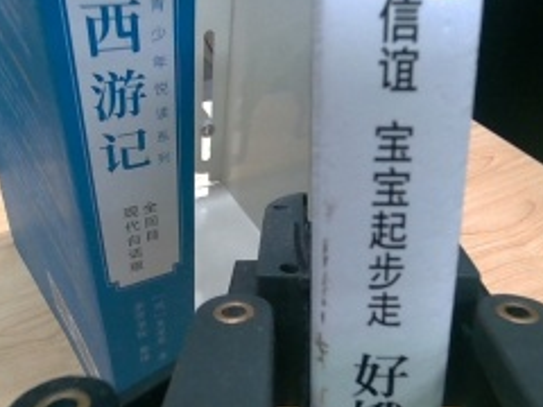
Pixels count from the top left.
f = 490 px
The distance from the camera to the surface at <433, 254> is 6 centimeters.
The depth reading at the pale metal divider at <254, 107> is 29 centimeters.
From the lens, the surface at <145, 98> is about 10 centimeters away.
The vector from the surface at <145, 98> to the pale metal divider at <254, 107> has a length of 19 centimeters.
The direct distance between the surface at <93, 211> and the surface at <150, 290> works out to 3 centimeters.
